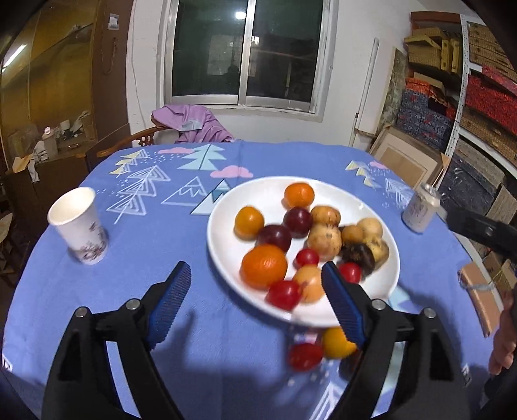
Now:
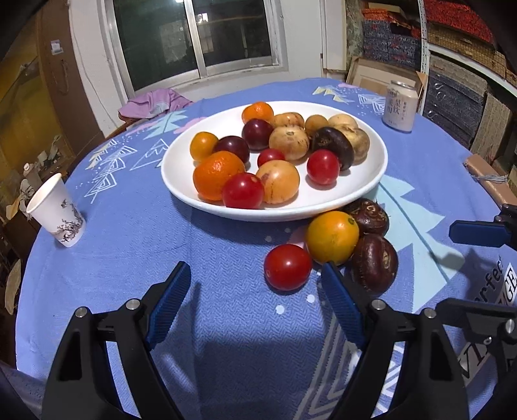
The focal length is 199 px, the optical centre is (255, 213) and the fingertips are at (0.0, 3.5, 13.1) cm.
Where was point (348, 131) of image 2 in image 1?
[375, 244]
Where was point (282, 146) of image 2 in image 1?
[320, 249]
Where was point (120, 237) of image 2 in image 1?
[142, 279]
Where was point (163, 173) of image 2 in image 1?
[209, 239]
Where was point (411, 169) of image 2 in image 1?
[413, 274]
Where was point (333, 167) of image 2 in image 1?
[357, 281]
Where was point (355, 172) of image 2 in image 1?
[369, 282]
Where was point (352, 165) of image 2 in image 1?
[368, 276]
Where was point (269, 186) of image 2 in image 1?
[306, 292]
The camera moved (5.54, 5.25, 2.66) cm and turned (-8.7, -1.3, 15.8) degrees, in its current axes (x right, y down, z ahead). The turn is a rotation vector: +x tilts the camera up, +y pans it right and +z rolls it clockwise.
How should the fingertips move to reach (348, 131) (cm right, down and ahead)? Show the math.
Match in image 1: (375, 244)
Lens distortion: too large to triangulate
Depth: about 18.2 cm
Right of the camera: about 9.8 cm
Down from the camera: about -8.7 cm
Offset = (right, down, depth) - fingertips = (9.8, -8.7, 18.2) - (0.0, 3.5, 13.1) = (9.8, -12.2, 5.1) cm
Between the fingers? no
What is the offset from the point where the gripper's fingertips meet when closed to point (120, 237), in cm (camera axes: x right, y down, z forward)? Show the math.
Match in image 1: (142, 279)
Lens distortion: too large to triangulate
Depth: about 18.0 cm
Right of the camera: about -14.8 cm
Down from the camera: about 2.7 cm
Offset = (right, down, depth) - fingertips = (-14.8, 2.7, 18.0) - (0.0, 3.5, 13.1) = (-14.8, -0.8, 4.9) cm
Between the fingers? no
